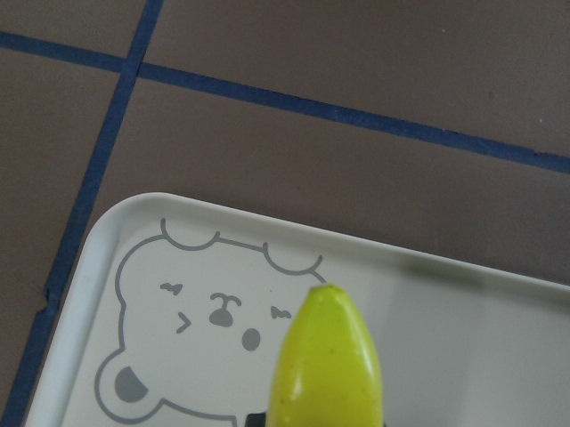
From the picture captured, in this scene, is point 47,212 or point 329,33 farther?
point 329,33

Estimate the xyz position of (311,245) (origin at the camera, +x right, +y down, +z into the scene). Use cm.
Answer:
(1.3, 1.5, 21.4)

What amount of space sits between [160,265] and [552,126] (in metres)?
0.230

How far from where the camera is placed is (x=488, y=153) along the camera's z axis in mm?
231

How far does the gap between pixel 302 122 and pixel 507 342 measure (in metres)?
0.156

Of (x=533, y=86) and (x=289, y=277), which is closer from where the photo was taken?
(x=289, y=277)

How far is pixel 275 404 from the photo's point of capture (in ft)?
0.391

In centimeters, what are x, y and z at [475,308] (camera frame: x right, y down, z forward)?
(9.6, 4.7, 21.0)

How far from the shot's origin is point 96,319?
0.205 metres

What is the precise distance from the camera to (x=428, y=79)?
0.240 metres

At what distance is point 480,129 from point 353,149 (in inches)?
2.91

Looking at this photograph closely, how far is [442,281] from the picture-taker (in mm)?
212

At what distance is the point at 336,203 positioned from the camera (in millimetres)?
223

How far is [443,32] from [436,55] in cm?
1.7

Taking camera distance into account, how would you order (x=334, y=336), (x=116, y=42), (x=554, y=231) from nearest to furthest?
(x=334, y=336) → (x=554, y=231) → (x=116, y=42)

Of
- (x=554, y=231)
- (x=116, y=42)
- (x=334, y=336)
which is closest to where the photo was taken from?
(x=334, y=336)

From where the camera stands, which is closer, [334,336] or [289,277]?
[334,336]

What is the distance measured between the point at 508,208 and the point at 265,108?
0.472ft

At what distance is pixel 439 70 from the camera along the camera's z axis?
24.2 centimetres

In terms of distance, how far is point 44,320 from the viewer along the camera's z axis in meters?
0.206

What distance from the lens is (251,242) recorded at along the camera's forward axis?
21.5cm

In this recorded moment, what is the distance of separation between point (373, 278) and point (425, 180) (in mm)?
62

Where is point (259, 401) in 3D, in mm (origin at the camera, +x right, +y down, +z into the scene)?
(-12, 89, 198)
